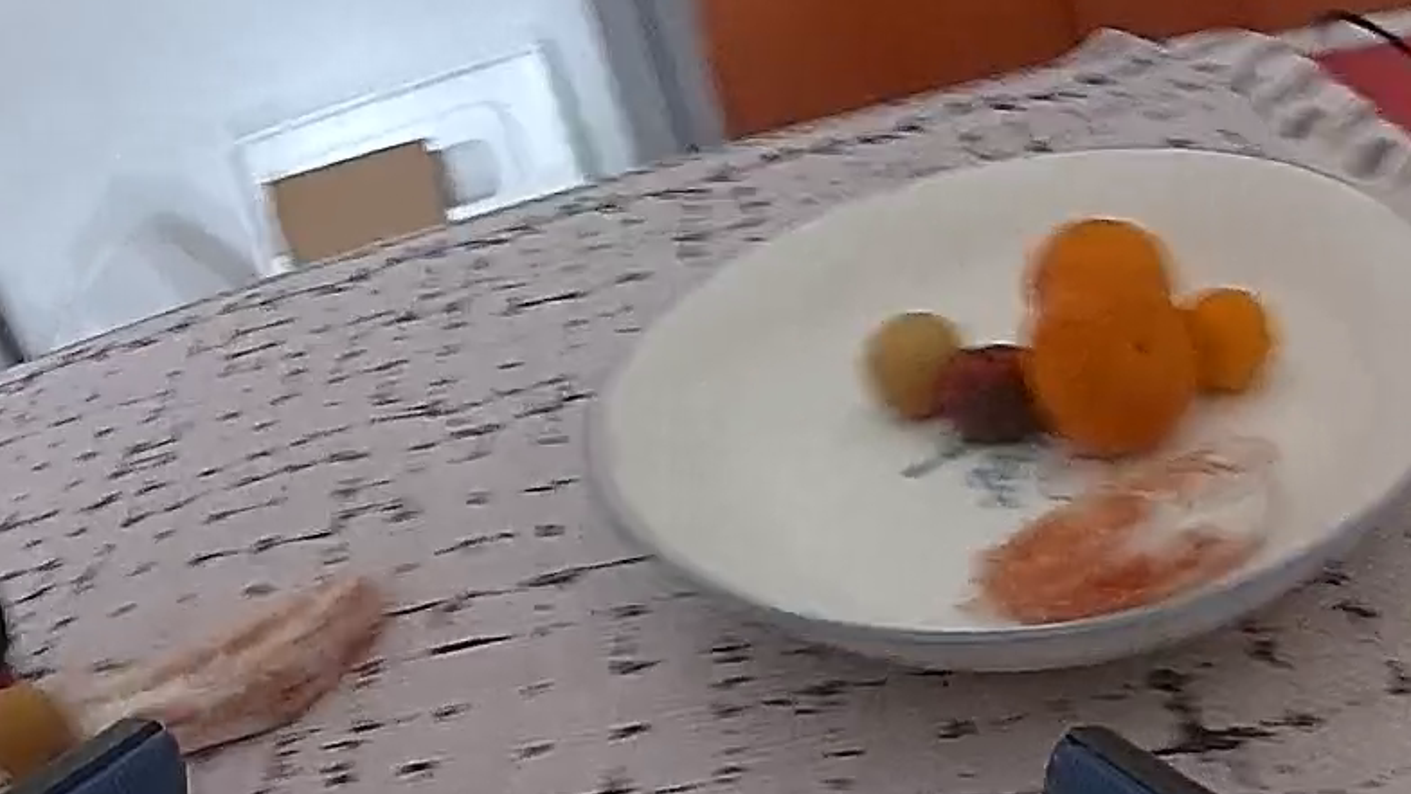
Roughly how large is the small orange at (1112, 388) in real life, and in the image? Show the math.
Real span ~ 3.6 cm
Edges: (1112, 297), (1112, 456)
Span in the image = 456 - 297 = 159 px
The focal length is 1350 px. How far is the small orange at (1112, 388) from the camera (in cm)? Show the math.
Depth = focal length * real span / span in the image = 1350 * 3.6 / 159 = 30.6 cm
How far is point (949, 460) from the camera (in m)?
0.319
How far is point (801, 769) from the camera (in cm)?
25.3
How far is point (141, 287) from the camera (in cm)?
172.9
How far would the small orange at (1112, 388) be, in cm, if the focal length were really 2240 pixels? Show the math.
Depth = focal length * real span / span in the image = 2240 * 3.6 / 159 = 50.7 cm
